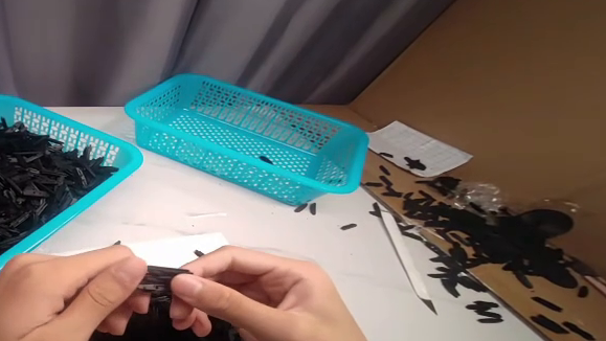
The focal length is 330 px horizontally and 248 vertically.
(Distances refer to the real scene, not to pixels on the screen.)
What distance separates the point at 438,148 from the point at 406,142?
0.043m

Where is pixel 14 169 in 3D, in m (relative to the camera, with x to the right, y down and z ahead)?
(-0.222, -0.013, 0.212)

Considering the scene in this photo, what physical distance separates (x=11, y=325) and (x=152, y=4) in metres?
0.440

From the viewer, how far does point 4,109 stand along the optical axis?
0.909 feet

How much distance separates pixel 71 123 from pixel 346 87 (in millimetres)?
536

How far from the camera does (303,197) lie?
1.446 ft

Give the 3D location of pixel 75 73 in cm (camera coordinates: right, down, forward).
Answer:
(-29.1, -19.4, 41.6)

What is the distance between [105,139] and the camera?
0.973 feet

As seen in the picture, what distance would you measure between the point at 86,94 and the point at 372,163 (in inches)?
17.17

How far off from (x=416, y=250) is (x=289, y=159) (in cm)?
20.9

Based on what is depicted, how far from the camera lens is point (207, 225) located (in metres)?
0.339

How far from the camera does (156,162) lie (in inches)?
15.04

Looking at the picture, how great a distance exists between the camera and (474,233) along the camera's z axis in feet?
1.750

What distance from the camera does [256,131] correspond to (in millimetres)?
543

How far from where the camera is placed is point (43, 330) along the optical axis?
8.6 centimetres

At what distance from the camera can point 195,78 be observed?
0.503m

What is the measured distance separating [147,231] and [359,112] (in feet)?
1.813

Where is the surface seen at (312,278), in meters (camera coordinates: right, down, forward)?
(0.008, 0.071, 0.179)
